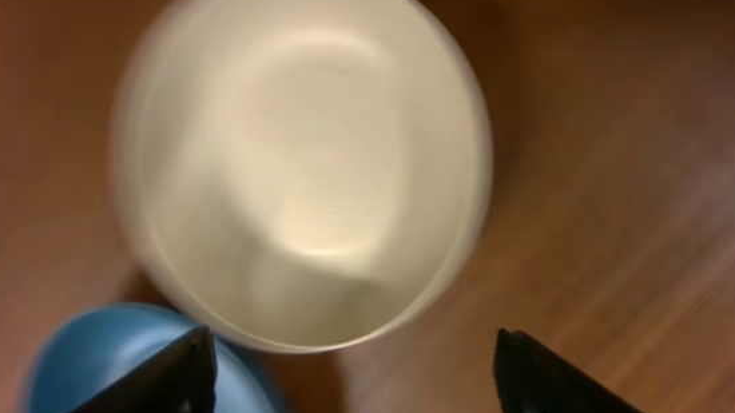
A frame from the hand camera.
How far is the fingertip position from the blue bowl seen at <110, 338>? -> 274 mm
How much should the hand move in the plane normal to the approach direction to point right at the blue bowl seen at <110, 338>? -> left 176 mm, down 145 mm
